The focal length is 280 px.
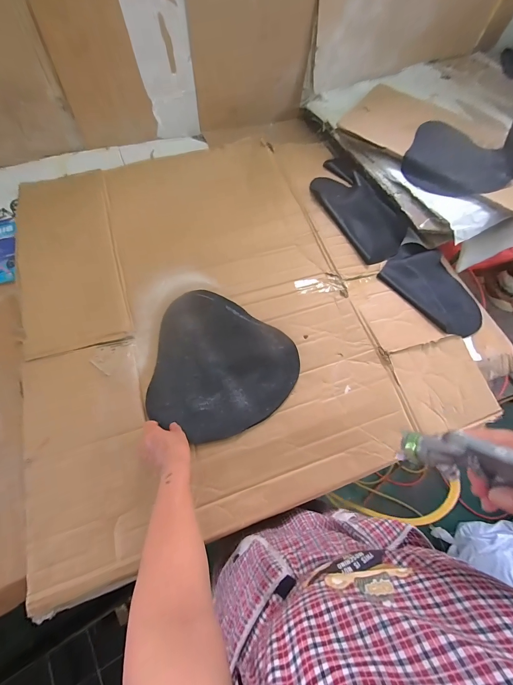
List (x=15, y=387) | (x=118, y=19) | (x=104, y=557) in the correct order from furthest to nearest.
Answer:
1. (x=118, y=19)
2. (x=15, y=387)
3. (x=104, y=557)

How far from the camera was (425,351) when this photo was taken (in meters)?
0.702

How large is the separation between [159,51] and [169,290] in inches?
29.45

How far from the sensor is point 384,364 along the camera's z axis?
2.202 ft

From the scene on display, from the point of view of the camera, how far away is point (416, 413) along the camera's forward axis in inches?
25.35

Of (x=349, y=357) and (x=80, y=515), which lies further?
(x=349, y=357)

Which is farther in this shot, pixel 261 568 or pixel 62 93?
pixel 62 93

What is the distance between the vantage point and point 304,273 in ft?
2.576

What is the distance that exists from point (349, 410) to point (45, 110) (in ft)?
3.973

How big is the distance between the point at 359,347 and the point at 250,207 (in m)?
0.504

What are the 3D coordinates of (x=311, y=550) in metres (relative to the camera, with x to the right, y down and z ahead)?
(0.080, 0.302, 0.409)

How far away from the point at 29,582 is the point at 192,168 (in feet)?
3.330

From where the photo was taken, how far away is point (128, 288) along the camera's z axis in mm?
716

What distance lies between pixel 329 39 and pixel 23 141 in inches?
41.17

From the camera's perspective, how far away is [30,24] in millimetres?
728

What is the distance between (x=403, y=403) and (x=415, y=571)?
1.417 ft

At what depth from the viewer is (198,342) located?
670 mm

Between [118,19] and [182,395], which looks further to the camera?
[118,19]

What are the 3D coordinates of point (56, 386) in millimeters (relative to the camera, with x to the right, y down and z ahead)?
(-423, 92, 598)

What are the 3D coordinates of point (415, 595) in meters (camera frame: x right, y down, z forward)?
(0.136, 0.218, 0.243)

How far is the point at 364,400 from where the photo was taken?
25.28 inches

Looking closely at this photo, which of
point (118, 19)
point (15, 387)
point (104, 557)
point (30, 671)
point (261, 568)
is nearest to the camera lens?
point (261, 568)

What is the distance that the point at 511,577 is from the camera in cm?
92.2
